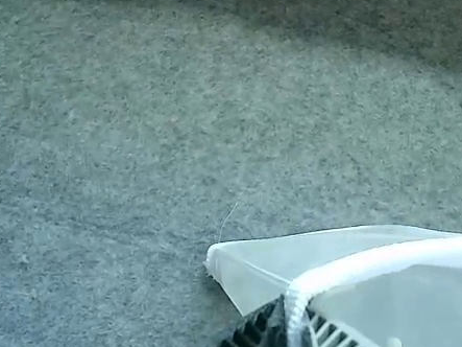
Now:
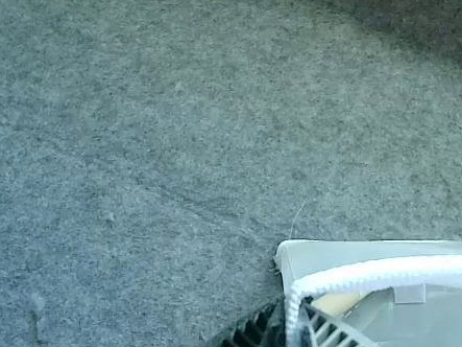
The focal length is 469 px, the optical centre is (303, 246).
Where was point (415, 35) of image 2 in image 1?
[301, 23]
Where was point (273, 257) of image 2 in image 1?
[202, 265]
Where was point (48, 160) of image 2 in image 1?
out of view
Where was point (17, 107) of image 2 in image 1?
out of view
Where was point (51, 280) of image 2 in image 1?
out of view
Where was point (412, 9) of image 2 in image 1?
out of view
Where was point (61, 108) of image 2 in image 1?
out of view
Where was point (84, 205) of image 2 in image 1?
out of view
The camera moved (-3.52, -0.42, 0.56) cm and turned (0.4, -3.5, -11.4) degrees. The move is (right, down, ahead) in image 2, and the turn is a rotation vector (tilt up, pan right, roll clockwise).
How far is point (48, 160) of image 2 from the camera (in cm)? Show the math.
In image 1: out of view, so can't triangulate
Depth ≈ 33.5 cm
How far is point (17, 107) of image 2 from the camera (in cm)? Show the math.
In image 1: out of view, so can't triangulate
Depth ≈ 34.6 cm
